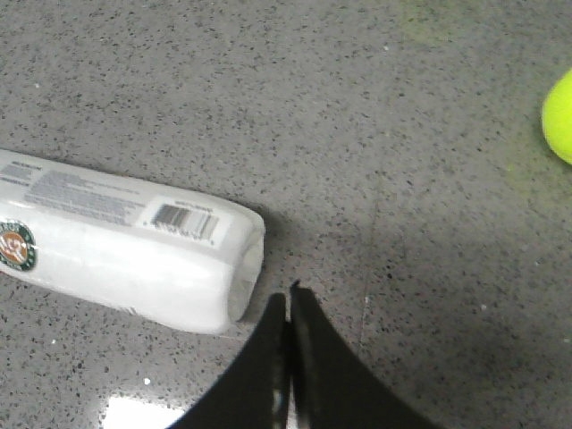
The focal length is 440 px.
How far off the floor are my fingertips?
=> The tips are 150 millimeters up.
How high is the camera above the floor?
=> It's 270 millimeters up.
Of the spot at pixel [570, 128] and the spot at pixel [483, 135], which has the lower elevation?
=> It's the spot at pixel [483, 135].
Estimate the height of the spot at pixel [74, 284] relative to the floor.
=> It's 48 millimeters up.
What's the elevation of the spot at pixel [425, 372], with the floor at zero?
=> It's 0 millimeters up.
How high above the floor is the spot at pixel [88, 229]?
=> It's 63 millimeters up.
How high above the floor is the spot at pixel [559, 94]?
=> It's 42 millimeters up.
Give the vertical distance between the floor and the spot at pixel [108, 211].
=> It's 61 millimeters up.
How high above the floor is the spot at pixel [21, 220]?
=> It's 59 millimeters up.
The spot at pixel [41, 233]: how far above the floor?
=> It's 60 millimeters up.
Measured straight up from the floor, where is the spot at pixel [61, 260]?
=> Its height is 57 millimeters.
